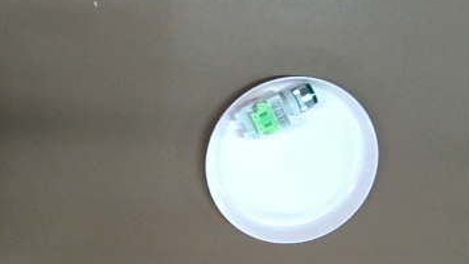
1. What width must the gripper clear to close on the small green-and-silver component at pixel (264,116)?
3.5 cm.
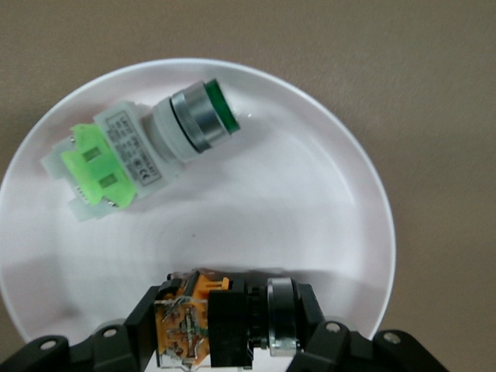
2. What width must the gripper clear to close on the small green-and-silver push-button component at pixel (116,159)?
3.6 cm.
